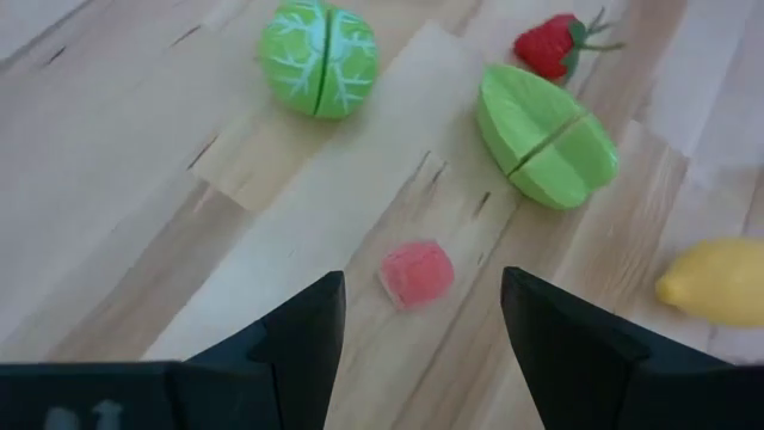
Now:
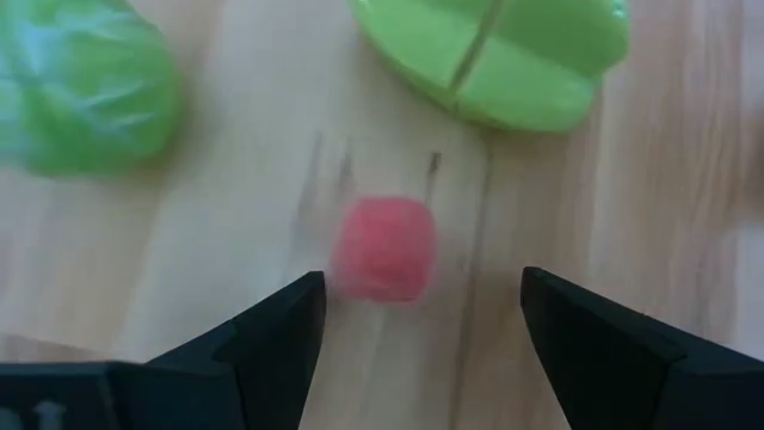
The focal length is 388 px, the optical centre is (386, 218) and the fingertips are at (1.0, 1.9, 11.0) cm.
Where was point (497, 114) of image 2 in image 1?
[538, 183]
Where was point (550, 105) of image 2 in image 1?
[565, 191]
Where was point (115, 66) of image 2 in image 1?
[363, 69]
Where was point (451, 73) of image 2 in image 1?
[525, 154]
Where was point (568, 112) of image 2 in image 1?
[572, 198]
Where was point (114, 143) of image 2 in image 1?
[338, 105]
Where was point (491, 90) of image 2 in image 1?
[541, 170]
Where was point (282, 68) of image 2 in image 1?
[420, 104]
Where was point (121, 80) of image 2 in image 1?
[362, 77]
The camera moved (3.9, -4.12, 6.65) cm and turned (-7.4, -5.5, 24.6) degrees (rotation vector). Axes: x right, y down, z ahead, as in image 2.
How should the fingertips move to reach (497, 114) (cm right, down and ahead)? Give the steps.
Same point in image 1: (538, 183)
Lens distortion: small
With the camera's turn undone = (538, 183) rotated by (7.4, 5.5, -24.6) degrees = (545, 57)
Shift in y = 57 - 114 = -57 px
Pixels from centre = 57 - 218 = -161 px
Depth = (focal length * move down - pixels from centre * move ahead) / shift = (388 * (-4.12) - (-161) * 6.65) / (-57) = (-1598.56 - (-1070.65)) / (-57) = -527.91 / (-57) = 9.3 cm
Right of the camera = (x - centre x) * depth / focal length = (497 - 386) * 9.3 / 388 = 2.7 cm
Down from the camera = (y - centre y) * depth / focal length = (114 - 218) * 9.3 / 388 = -2.5 cm
Offset = (right, down, depth) - fingertips = (2.7, -2.5, 9.3) - (1.0, 1.9, 11.0) = (1.7, -4.4, -1.7) cm
Between the fingers? no
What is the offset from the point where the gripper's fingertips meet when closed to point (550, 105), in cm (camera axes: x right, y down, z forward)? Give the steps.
Same point in image 1: (565, 191)
Lens distortion: small
With the camera's turn undone = (565, 191) rotated by (7.4, 5.5, -24.6) degrees = (576, 52)
Shift in y = 52 - 105 = -53 px
Pixels from centre = 52 - 218 = -166 px
Depth = (focal length * move down - pixels from centre * move ahead) / shift = (388 * (-4.12) - (-166) * 6.65) / (-53) = (-1598.56 - (-1103.9)) / (-53) = -494.66 / (-53) = 9.3 cm
Right of the camera = (x - centre x) * depth / focal length = (550 - 386) * 9.3 / 388 = 3.9 cm
Down from the camera = (y - centre y) * depth / focal length = (105 - 218) * 9.3 / 388 = -2.7 cm
Offset = (right, down, depth) - fingertips = (3.9, -2.7, 9.3) - (1.0, 1.9, 11.0) = (2.9, -4.6, -1.7) cm
Between the fingers? no
